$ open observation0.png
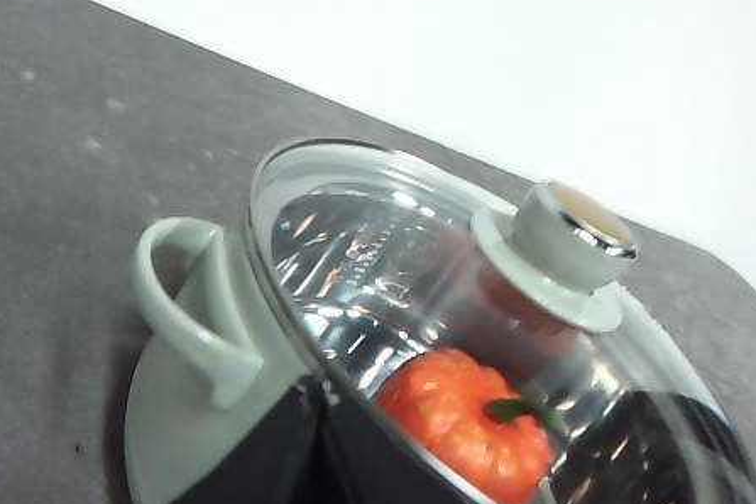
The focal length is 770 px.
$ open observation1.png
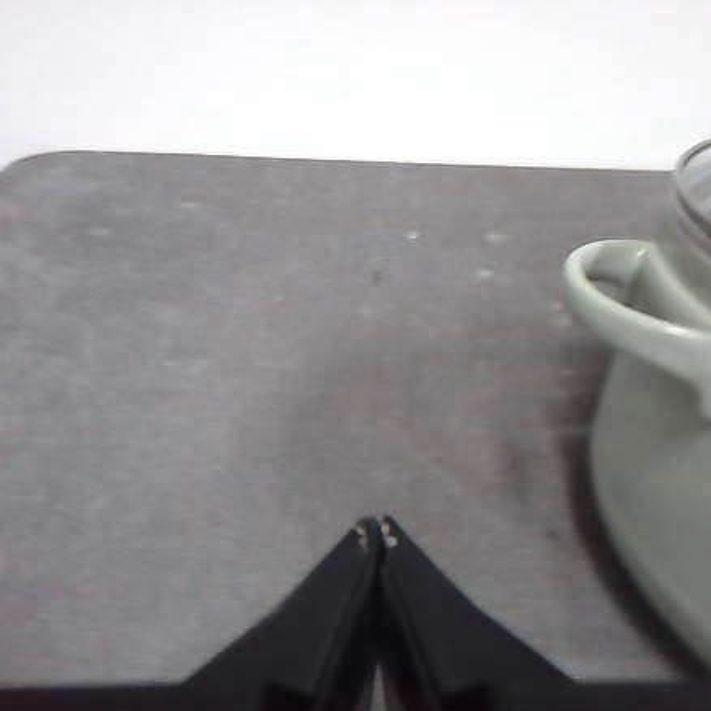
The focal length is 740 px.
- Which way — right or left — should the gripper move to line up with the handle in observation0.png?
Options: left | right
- left
